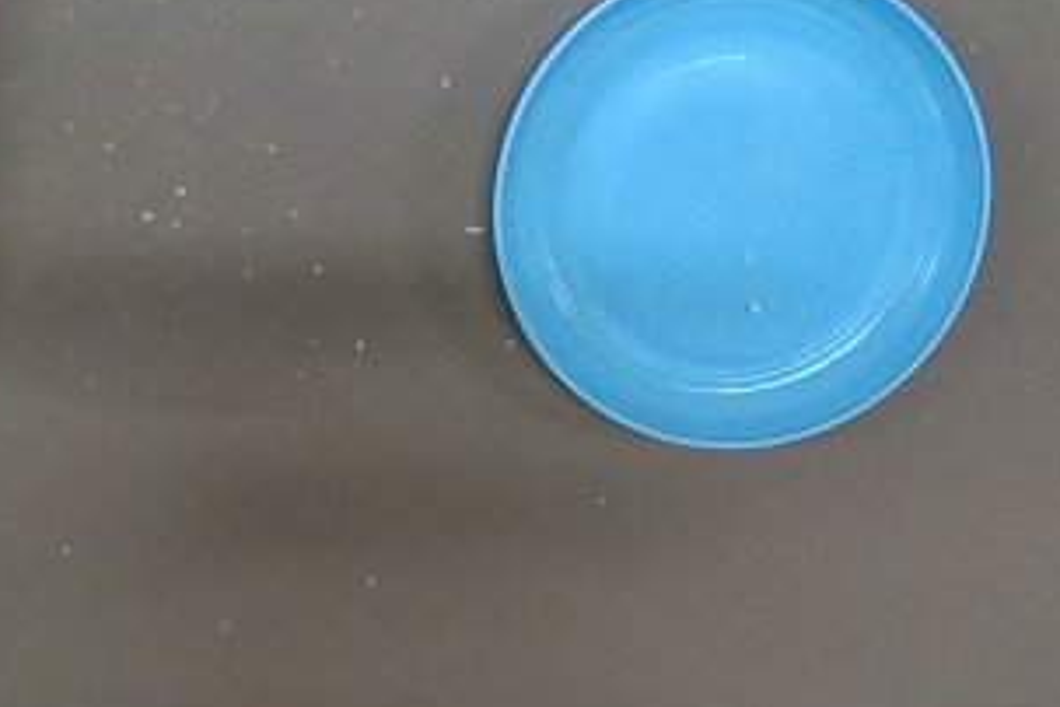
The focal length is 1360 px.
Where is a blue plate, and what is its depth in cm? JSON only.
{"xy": [739, 173], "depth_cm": 54.9}
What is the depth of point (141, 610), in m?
0.593
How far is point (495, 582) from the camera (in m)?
0.596
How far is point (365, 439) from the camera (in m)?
0.578
